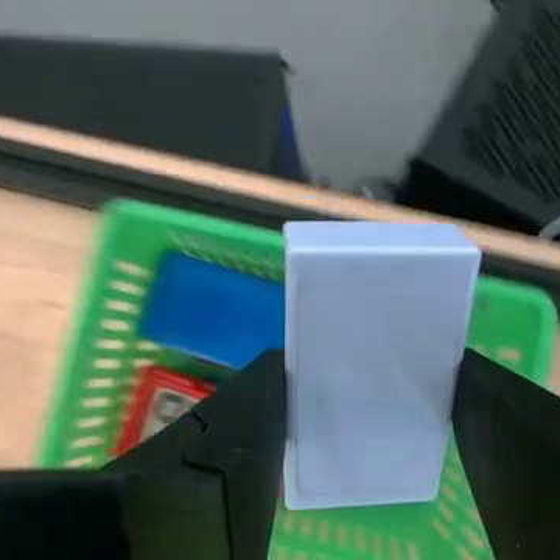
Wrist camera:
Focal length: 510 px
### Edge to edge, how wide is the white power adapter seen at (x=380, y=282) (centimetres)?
Roughly 3.4cm.

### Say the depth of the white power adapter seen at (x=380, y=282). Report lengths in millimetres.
Roughly 93mm.

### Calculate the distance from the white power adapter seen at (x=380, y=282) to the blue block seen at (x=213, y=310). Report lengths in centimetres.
Roughly 10.7cm.

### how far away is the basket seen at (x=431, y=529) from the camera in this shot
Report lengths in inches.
Roughly 7.8in.

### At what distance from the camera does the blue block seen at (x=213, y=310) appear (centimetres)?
Roughly 18.6cm.

